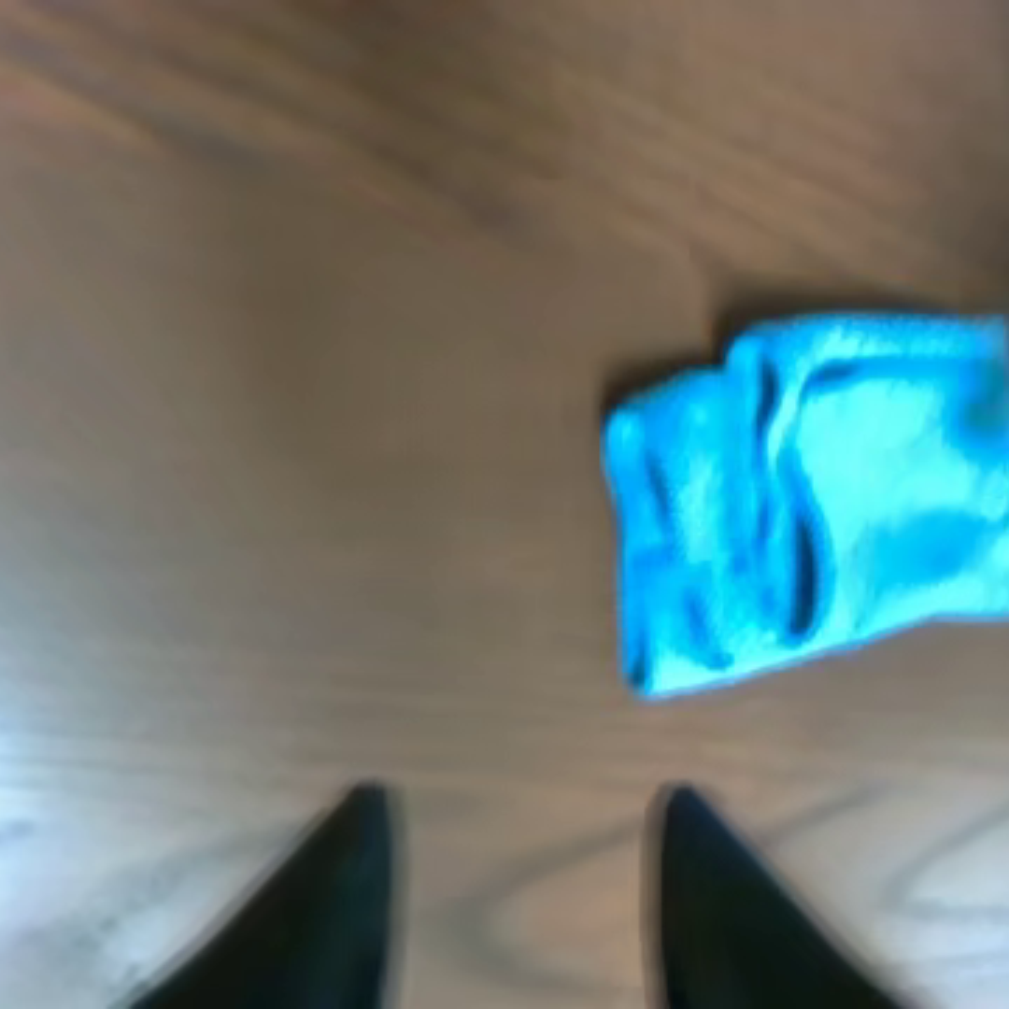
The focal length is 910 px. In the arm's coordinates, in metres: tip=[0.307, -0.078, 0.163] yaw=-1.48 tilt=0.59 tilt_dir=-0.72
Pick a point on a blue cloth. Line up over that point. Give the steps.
Blue cloth: at (819, 466)
Where the gripper would land: (235, 590)
Error right in the picture ≈ 0.179 m
Error up in the picture ≈ 0.035 m
Picture right, in the arm's axes = (cos(yaw), sin(yaw)) = (cos(-1.48), sin(-1.48)) = (0.091, -0.996)
Picture up, in the arm's axes = (-sin(yaw), cos(yaw)) = (0.996, 0.091)
Move = error right × picture right + error up × picture up = 0.179 × (0.091, -0.996) + 0.035 × (0.996, 0.091) = (0.051, -0.175) m
Target = tip + move = (0.307, -0.078) + (0.051, -0.175) = (0.358, -0.253) m
Distance to move = √(0.051² + (-0.175)²) = 0.182 m
Lined up before moving (within 0.02 m)? 0.182 ≥ 0.02, so no
